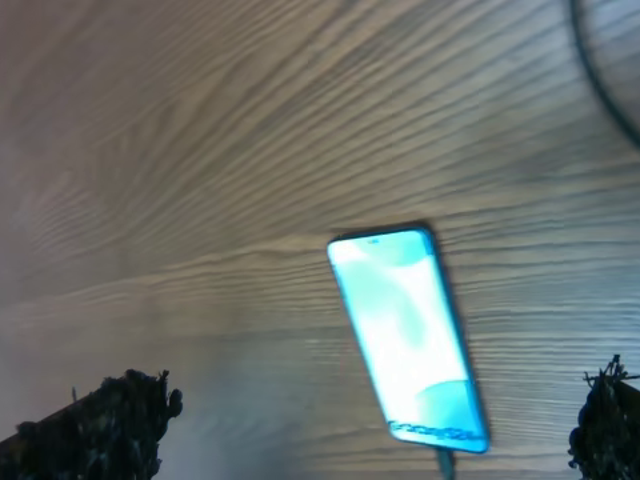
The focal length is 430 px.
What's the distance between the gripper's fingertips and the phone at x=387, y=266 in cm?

17.1 cm

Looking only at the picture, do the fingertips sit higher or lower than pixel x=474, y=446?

higher

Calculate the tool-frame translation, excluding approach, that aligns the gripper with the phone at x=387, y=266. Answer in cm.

right by 0.4 cm, down by 5.4 cm

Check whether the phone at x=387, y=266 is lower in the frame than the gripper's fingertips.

no

